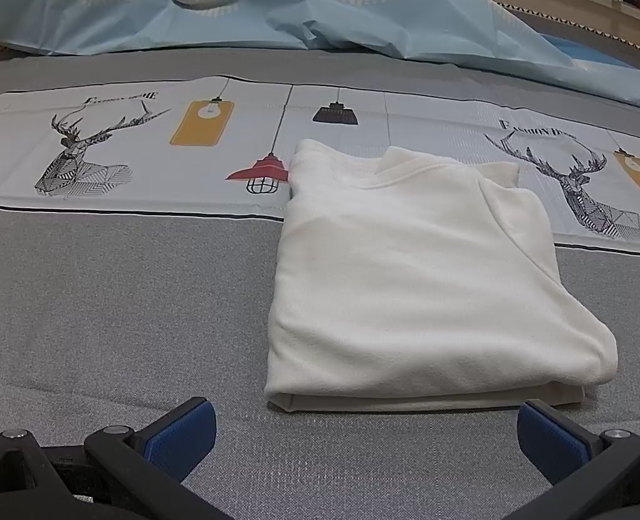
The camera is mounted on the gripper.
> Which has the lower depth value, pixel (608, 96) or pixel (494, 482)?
Of the two, pixel (608, 96) and pixel (494, 482), the one nearest the camera is pixel (494, 482).
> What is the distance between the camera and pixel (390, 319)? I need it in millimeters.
In camera coordinates, pixel (390, 319) has a depth of 307 mm.
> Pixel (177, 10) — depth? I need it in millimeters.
In camera coordinates, pixel (177, 10) has a depth of 815 mm.
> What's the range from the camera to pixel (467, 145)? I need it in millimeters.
From the lens, pixel (467, 145) is about 559 mm away.
